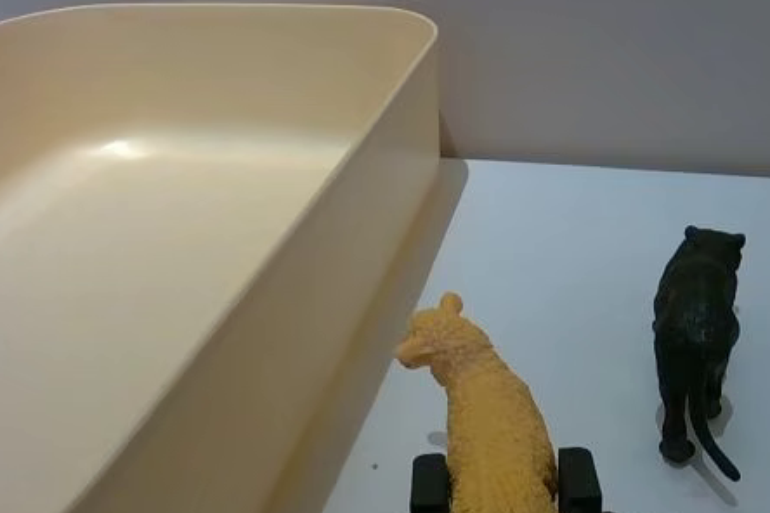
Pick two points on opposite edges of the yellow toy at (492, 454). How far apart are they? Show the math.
Physical size ≈ 2.6 cm
Edge pixels: (448, 467), (549, 439)
Apparent size = √((549 − 448)² + (467 − 439)²) = 105 px
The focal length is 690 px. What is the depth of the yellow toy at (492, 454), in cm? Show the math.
Distance = focal length × physical size ÷ apparent size = 690 × 2.6 ÷ 105 = 17.1 cm
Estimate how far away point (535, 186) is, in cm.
36.2
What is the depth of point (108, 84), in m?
0.393
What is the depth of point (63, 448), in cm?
24.8
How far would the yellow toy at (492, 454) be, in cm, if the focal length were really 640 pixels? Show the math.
Distance = focal length × physical size ÷ apparent size = 640 × 2.6 ÷ 105 = 15.8 cm
